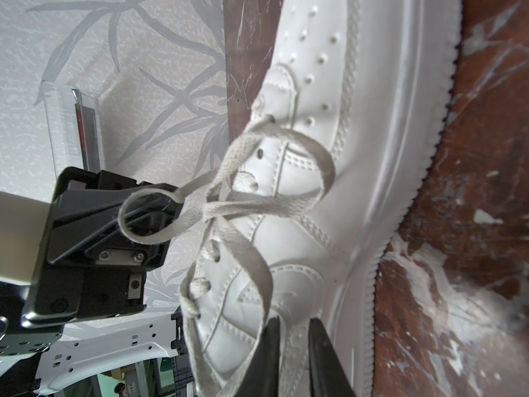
* **the shoe offset above or below gripper aim (wrist camera):** up 0.064 m
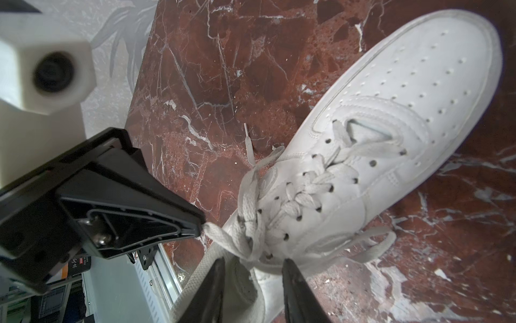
* **the shoe offset above or below gripper aim (wrist camera):** up 0.065 m
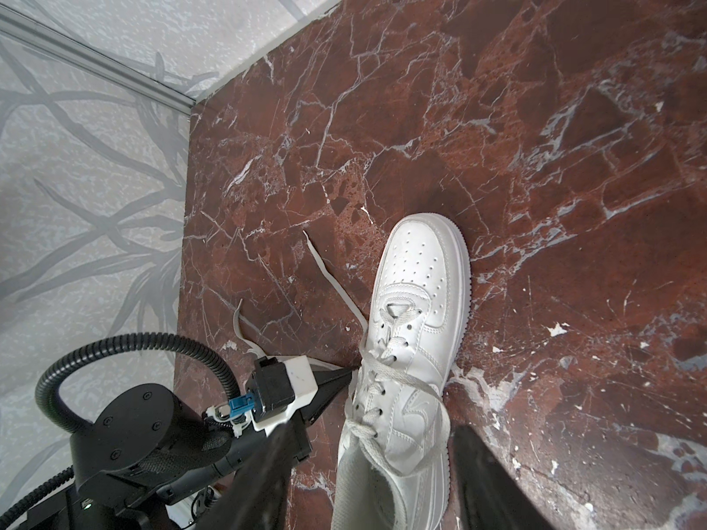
* **the shoe offset above or below gripper aim (wrist camera):** down 0.135 m
